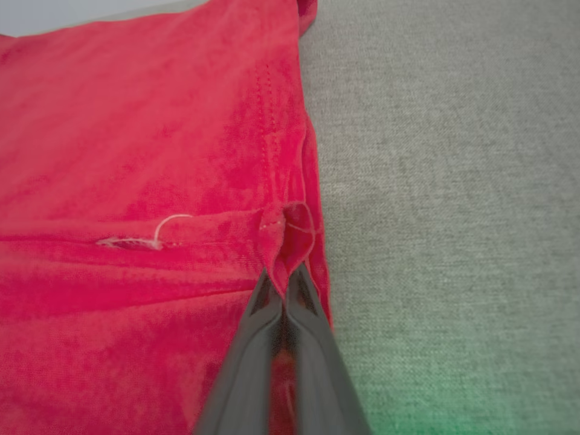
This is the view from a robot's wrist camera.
Query: In terms of distance to the camera, which is greater: point 428,113 or point 507,296? Tell me briefly.
Result: Looks like point 428,113.
Query: Looking at this photo, is point 397,235 farther from the camera than point 96,162?
Result: no
Query: Point 115,102: less than 10 cm from camera?
Result: no
Query: Could you estimate how far point 283,167 is from the camera? Tell me briefly.
Result: Around 12 cm.
Query: does the camera sit more than 20 cm from point 95,273
Result: no
Query: What is the true 3D distance from point 115,102 to point 507,296? Tell me briefly.
Result: Straight line: 18 cm.
